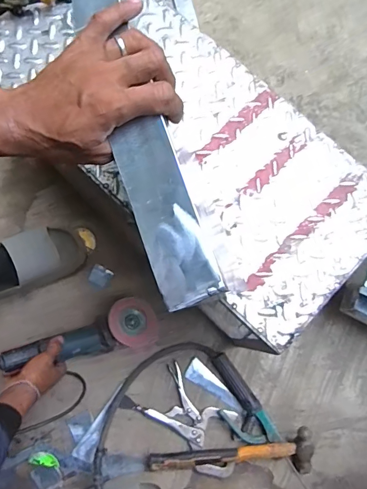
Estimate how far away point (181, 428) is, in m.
0.797
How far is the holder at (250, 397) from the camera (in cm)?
81.0
